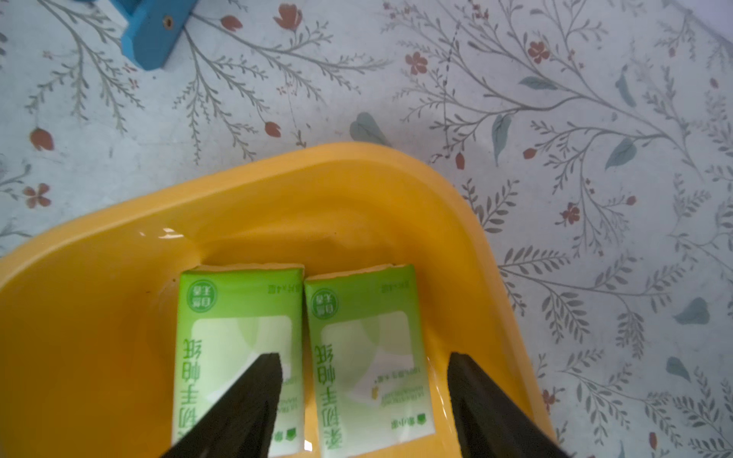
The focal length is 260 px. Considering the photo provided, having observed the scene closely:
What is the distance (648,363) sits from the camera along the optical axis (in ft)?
0.577

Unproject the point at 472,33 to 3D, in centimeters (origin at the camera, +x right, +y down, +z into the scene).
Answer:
(7.4, -12.1, 17.3)

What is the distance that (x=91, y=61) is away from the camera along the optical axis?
134 mm

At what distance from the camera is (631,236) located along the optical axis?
18.1 centimetres

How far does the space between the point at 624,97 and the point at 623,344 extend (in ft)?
0.543

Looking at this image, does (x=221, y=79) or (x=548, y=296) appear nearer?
(x=221, y=79)

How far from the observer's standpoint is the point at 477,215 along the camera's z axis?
0.535ft

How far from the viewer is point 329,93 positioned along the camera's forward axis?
15.4cm

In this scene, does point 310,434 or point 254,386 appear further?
point 310,434

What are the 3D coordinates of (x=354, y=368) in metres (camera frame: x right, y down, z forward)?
(-0.004, 0.060, 0.115)

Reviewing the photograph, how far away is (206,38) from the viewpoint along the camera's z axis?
0.474 ft

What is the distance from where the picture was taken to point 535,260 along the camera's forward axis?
0.167 m

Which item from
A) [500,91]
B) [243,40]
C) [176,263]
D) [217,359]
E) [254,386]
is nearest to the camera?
[254,386]

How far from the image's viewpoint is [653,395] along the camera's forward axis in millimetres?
174

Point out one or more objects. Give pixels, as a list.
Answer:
- yellow storage box (317, 162)

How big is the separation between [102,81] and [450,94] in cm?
19.7

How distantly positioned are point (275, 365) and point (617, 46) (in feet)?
0.981

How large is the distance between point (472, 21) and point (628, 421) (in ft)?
0.886
